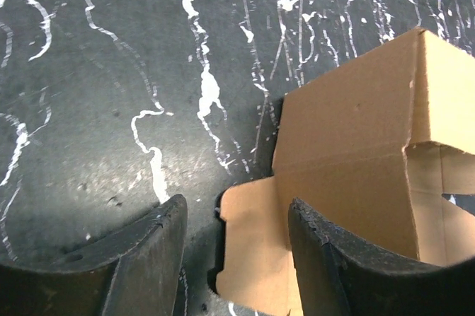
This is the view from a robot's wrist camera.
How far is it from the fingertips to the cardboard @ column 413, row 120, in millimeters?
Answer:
84
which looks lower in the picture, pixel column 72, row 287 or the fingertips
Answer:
pixel column 72, row 287
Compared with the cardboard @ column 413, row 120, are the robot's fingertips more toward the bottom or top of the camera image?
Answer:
bottom
